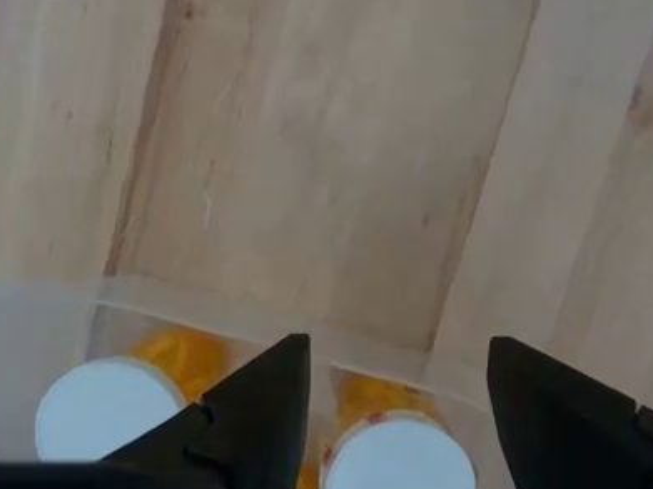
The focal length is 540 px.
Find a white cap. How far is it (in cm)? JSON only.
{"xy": [114, 398], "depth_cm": 15.5}
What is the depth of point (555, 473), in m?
0.08
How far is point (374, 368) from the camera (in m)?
0.23
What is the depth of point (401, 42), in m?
0.21
